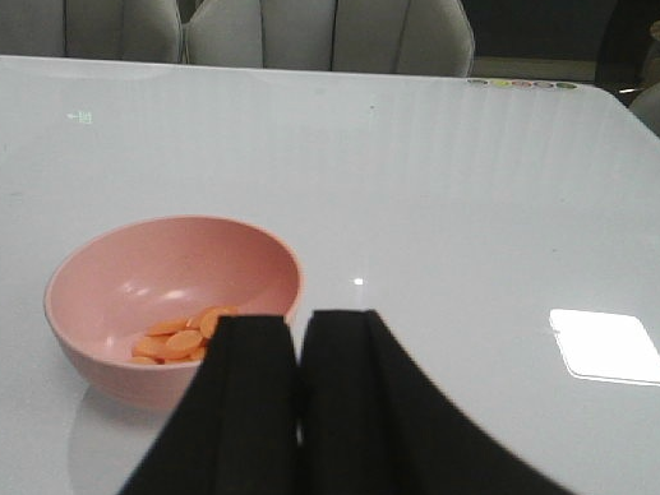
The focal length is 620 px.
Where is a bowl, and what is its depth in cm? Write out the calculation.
Position in the image: (147, 273)
Edges: (73, 364), (261, 229)
Span in pixels = √((261 − 73)² + (364 − 229)²) = 231 px
Actual span ≈ 13.2 cm
Depth = focal length × actual span ÷ span in pixels = 620 × 13.2 ÷ 231 = 35.4 cm
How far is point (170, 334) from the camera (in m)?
0.367
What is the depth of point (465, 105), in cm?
72.7
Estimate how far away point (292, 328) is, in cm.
34.9
